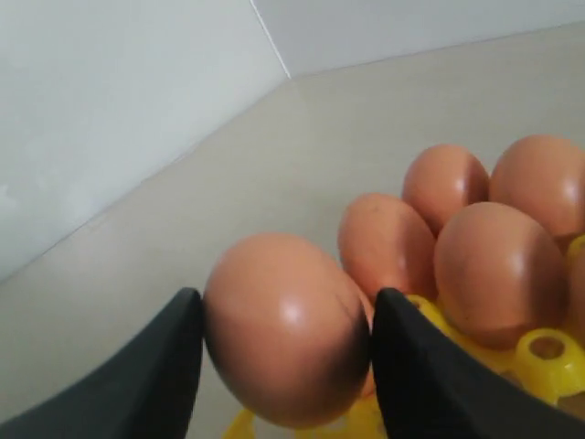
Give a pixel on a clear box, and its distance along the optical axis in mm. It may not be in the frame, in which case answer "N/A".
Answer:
N/A
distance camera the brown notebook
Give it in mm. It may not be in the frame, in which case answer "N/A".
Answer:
N/A
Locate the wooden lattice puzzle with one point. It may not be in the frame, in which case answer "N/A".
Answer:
N/A
